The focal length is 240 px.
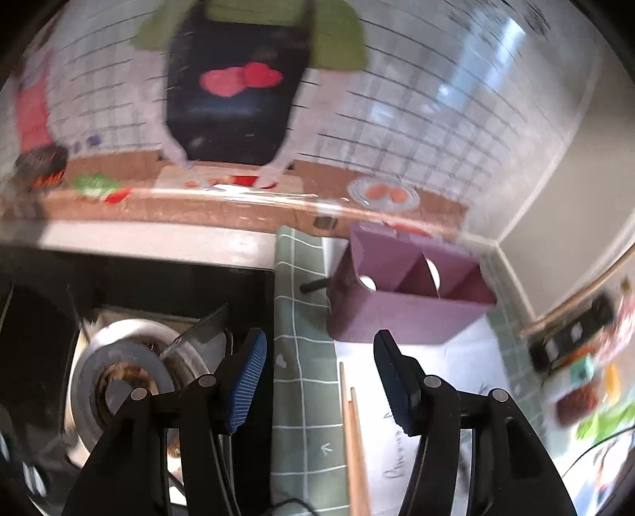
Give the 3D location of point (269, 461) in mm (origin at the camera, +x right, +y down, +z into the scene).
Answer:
(-44, 176, 167)

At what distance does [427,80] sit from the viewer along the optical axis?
0.650ft

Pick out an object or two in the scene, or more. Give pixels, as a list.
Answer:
- purple utensil holder [405, 294]

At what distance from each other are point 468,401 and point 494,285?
1.432ft

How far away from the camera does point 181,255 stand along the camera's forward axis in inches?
11.34

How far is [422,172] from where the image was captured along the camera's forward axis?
30.2 centimetres

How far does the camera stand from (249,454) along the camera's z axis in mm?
167

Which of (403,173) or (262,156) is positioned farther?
(403,173)

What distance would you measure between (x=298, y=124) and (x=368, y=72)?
101mm

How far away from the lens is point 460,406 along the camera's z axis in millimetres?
62

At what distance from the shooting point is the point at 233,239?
1.072ft

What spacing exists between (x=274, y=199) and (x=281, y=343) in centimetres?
18.9

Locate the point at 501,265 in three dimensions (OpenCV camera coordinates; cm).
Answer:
(38.2, -0.4, 40.6)

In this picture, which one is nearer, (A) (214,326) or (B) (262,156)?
(A) (214,326)

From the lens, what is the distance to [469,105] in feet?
0.707

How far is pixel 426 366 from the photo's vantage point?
27.2 cm

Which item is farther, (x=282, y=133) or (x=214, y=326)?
(x=282, y=133)

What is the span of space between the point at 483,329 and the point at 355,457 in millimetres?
300
